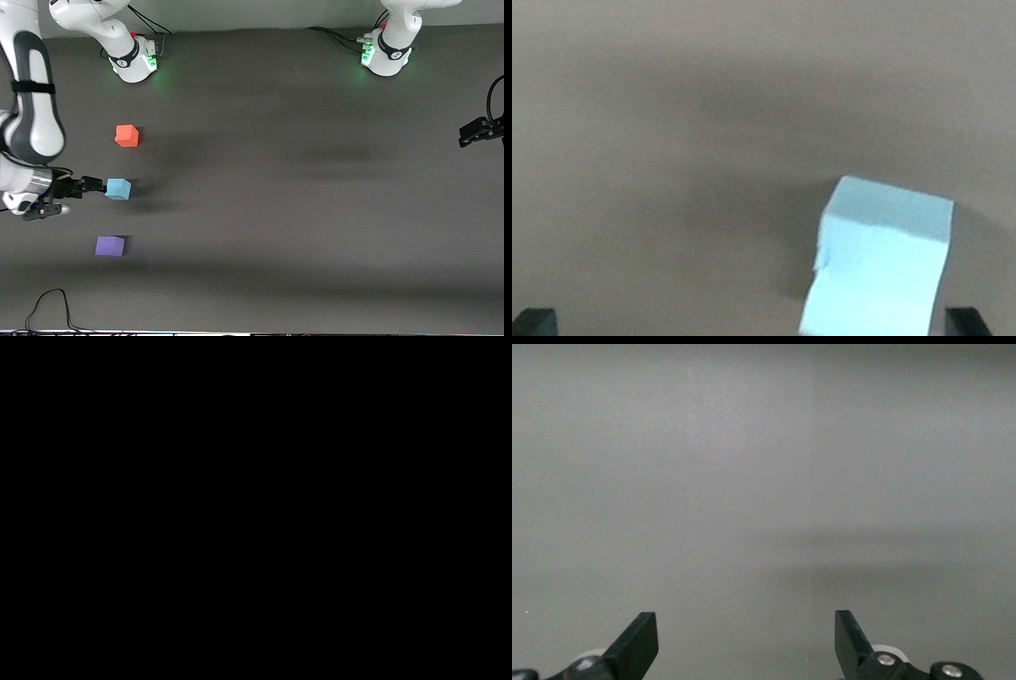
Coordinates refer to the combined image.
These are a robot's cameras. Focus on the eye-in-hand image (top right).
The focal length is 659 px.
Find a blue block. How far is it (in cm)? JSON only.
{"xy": [877, 272], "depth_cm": 29.6}
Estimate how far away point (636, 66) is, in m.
0.370
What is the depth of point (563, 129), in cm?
39.0
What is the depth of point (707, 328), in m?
0.393
